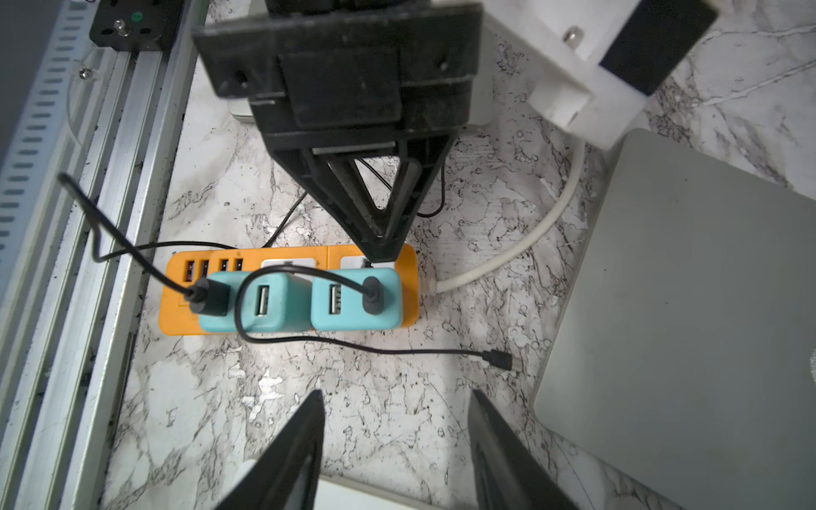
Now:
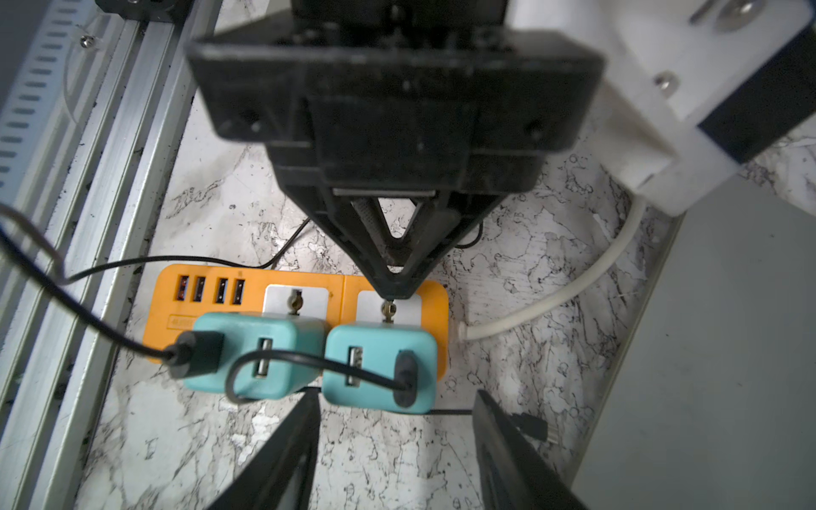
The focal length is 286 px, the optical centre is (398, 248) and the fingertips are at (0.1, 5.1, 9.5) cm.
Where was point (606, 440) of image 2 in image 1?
[561, 362]
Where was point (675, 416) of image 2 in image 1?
[616, 335]
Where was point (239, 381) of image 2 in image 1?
[244, 317]
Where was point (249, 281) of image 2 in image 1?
[247, 260]
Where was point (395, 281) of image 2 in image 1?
[380, 244]
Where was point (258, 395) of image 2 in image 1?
[261, 329]
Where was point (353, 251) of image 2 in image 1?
[339, 215]
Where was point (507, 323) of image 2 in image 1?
[472, 274]
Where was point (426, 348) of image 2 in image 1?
[390, 278]
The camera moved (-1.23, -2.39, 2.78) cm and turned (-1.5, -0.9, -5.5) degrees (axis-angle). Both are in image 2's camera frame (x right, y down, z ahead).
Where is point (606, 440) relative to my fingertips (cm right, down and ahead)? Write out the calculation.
Match in image 1: (561, 362)
Lens distortion: small
Without the rotation = (561, 362) rotated by (1.5, 0.9, 5.5) degrees = (554, 370)
Shift in y = 370 - 440 = -70 px
Pixels from centre = 370 - 248 = 122 px
Depth = (focal length * move down - pixels from centre * move ahead) / shift = (286 * (-2.39) - 122 * 2.78) / (-70) = (-683.54 - 339.16) / (-70) = -1022.7 / (-70) = 14.6 cm
Right of the camera ~ 10.7 cm
Down from the camera ~ 9.2 cm
From the fingertips = (right, down, depth) - fingertips = (10.7, 9.2, 14.6) - (0.1, 5.1, 9.5) = (10.6, 4.1, 5.1) cm
Would the fingertips close on that exact spot? no
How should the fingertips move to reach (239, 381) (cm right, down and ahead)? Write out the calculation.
Match in image 1: (244, 317)
Lens distortion: small
Without the rotation = (244, 317) rotated by (1.5, 0.9, 5.5) degrees = (245, 294)
Shift in y = 294 - 381 = -87 px
Pixels from centre = 294 - 248 = 46 px
Depth = (focal length * move down - pixels from centre * move ahead) / shift = (286 * (-2.39) - 46 * 2.78) / (-87) = (-683.54 - 127.88) / (-87) = -811.42 / (-87) = 9.3 cm
Right of the camera ~ -5.2 cm
Down from the camera ~ 4.1 cm
From the fingertips = (right, down, depth) - fingertips = (-5.2, 4.1, 9.3) - (0.1, 5.1, 9.5) = (-5.3, -1.0, -0.2) cm
Would the fingertips close on that exact spot? no
